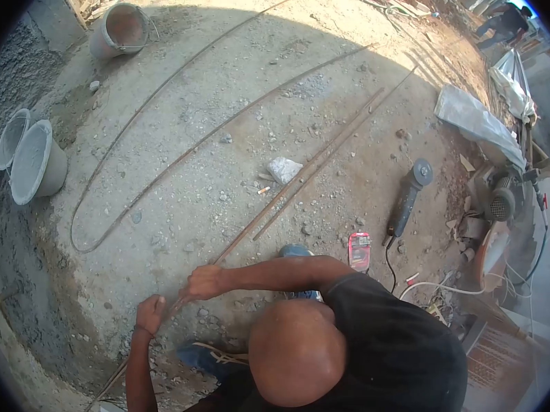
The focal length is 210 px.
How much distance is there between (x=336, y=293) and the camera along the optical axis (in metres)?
0.275

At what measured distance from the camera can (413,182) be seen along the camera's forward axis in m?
0.598

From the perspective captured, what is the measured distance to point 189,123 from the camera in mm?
551

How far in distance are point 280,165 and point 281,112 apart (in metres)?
0.192

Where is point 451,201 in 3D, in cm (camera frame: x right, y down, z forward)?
(75.9, -2.4, 67.5)

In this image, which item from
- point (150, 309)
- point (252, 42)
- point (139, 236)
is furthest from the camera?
point (252, 42)

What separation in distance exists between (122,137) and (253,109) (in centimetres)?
41.4

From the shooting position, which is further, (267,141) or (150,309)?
(267,141)

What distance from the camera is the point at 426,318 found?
158 millimetres

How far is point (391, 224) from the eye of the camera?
620 mm

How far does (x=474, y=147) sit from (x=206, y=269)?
135.6cm

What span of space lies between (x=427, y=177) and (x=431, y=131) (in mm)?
325

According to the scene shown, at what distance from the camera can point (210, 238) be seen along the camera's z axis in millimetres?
545

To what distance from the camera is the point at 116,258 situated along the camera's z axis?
45.8 cm

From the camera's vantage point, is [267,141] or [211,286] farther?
[267,141]

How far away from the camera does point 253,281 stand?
1.314 feet

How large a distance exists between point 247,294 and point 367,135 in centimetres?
64.3

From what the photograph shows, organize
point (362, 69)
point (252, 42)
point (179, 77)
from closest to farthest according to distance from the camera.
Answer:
1. point (179, 77)
2. point (252, 42)
3. point (362, 69)

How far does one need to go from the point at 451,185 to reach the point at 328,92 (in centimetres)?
65.7

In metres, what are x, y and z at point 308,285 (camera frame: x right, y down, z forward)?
(0.055, 0.132, 0.327)

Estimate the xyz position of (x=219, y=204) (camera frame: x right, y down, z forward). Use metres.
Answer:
(-0.150, -0.003, 0.561)

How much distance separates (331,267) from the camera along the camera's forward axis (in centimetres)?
33.1

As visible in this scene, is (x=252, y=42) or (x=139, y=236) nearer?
(x=139, y=236)
